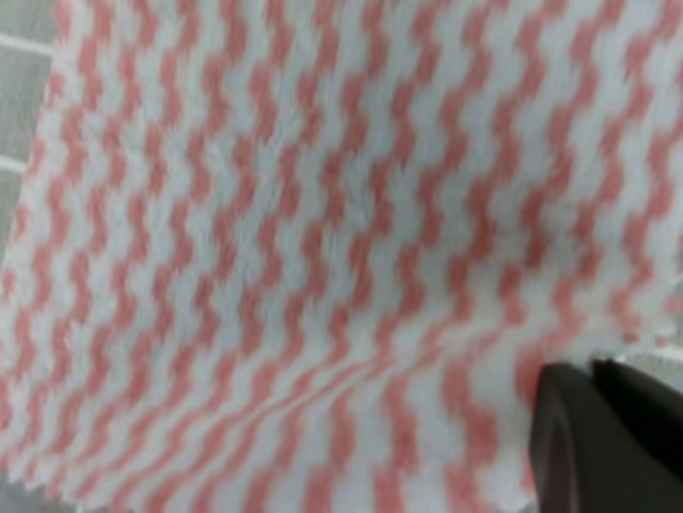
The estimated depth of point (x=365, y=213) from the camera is 17.1 centimetres.
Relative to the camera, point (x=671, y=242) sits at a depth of 15.5 centimetres.
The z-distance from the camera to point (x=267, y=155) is 17.7 centimetres.
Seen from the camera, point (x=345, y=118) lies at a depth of 17.2 centimetres.
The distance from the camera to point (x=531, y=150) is 16.1 centimetres.
